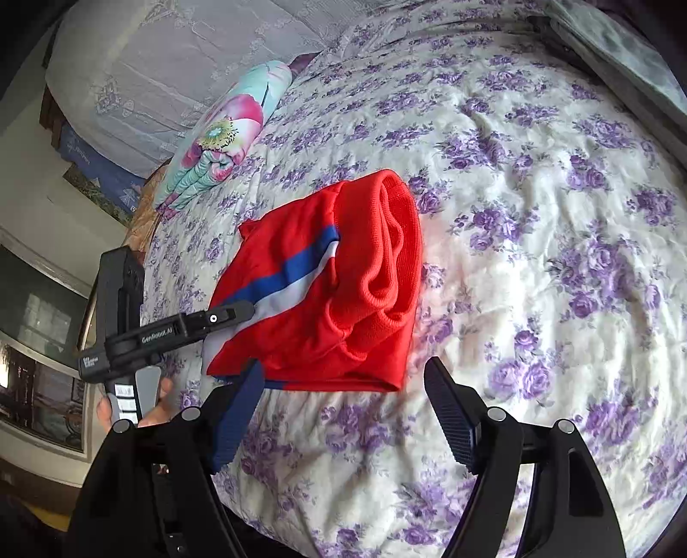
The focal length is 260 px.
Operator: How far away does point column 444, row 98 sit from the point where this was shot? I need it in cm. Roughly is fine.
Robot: 25 cm
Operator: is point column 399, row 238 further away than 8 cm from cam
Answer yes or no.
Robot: yes
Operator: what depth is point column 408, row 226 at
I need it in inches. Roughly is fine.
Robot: 7 in
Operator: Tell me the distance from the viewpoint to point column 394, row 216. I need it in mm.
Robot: 177 mm
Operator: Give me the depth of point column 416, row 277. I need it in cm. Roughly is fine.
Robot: 16 cm
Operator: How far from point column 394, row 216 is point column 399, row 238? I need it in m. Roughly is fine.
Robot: 0.02 m
